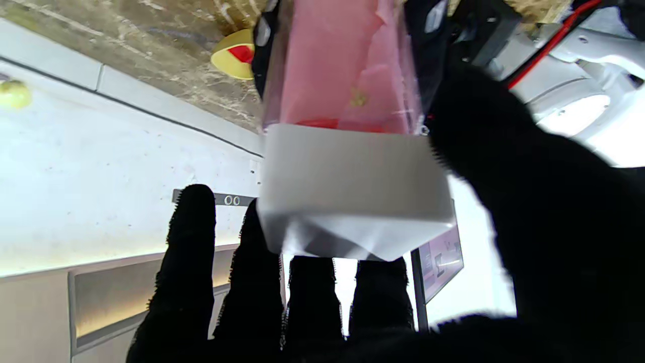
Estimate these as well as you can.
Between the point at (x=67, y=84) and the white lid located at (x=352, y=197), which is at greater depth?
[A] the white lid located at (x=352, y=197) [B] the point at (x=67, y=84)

[B]

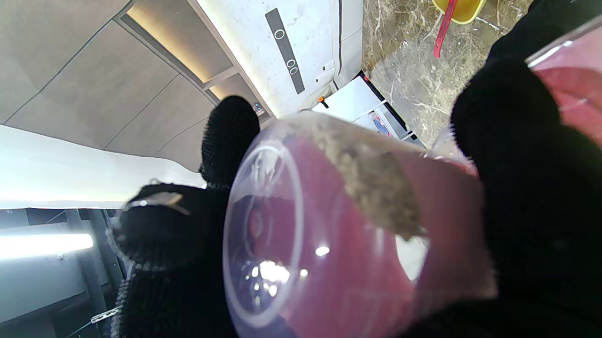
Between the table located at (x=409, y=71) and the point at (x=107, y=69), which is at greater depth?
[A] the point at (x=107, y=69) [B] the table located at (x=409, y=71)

[B]

